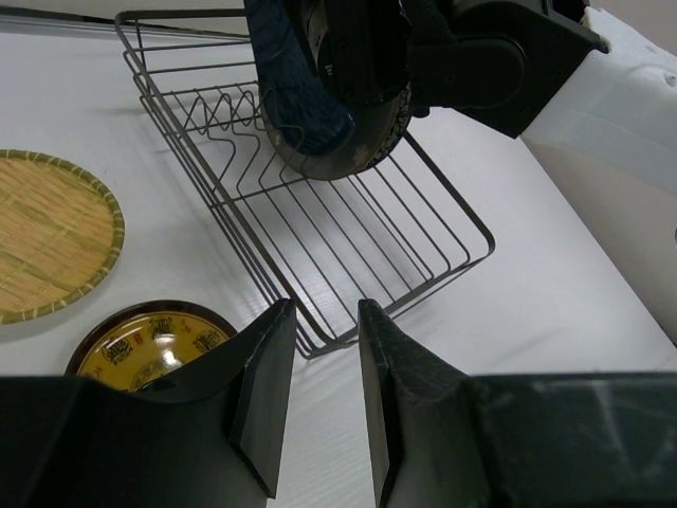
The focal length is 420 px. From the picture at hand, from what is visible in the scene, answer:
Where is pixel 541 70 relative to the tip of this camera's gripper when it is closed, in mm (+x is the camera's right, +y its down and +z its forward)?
(100, -105, 43)

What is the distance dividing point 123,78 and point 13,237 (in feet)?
0.837

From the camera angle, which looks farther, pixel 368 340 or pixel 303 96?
pixel 303 96

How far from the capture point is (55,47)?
1.626 feet

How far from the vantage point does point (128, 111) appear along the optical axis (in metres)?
0.489

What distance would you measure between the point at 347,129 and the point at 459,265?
264mm

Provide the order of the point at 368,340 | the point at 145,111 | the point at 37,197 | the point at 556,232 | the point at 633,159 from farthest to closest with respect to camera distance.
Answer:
1. the point at 556,232
2. the point at 145,111
3. the point at 37,197
4. the point at 633,159
5. the point at 368,340

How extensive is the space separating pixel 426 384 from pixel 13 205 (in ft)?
1.456

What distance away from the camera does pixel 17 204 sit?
1.237ft

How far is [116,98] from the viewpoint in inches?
19.38

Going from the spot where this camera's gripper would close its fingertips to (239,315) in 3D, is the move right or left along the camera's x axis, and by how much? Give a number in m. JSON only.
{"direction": "left", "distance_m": 0.097}

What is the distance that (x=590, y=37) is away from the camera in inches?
7.13

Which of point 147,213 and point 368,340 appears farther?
point 147,213

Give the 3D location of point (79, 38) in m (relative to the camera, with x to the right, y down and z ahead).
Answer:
(-0.331, -0.280, 0.518)

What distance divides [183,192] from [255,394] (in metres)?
0.428

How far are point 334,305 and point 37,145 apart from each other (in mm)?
353

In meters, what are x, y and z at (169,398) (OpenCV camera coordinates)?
(-0.027, 0.022, 0.064)

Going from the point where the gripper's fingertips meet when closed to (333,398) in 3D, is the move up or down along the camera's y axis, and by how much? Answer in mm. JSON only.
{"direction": "down", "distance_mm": 122}

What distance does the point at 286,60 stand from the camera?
41.2cm

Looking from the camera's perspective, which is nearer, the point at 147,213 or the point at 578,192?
the point at 147,213

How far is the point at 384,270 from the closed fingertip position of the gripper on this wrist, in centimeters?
37.6

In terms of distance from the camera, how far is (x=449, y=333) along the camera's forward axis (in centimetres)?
51.1

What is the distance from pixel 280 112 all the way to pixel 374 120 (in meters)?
0.113

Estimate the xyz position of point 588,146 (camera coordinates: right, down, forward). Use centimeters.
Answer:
(13.3, -6.1, 22.0)

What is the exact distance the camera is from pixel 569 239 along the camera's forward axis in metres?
0.722

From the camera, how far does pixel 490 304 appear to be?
566mm

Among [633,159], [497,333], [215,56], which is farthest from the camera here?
[215,56]
